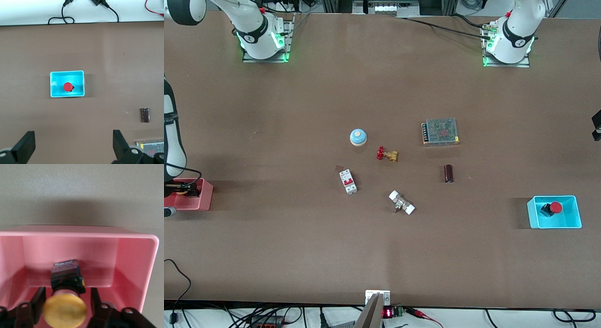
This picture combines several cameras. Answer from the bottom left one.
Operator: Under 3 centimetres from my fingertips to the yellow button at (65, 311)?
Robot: No.
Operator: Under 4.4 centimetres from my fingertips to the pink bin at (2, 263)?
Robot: No.
